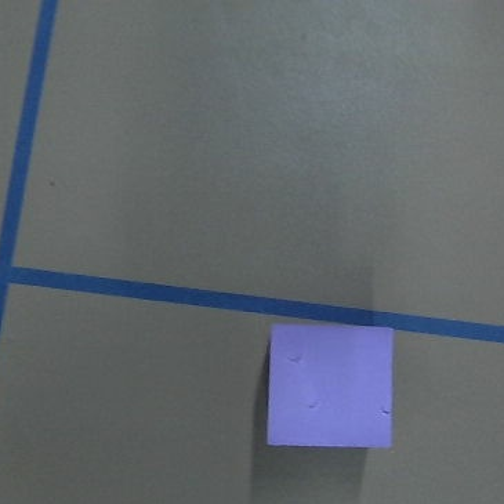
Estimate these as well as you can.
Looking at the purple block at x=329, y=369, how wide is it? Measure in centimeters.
About 5.4 centimeters across.

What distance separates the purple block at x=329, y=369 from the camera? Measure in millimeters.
The purple block at x=329, y=369 sits about 282 millimeters away.

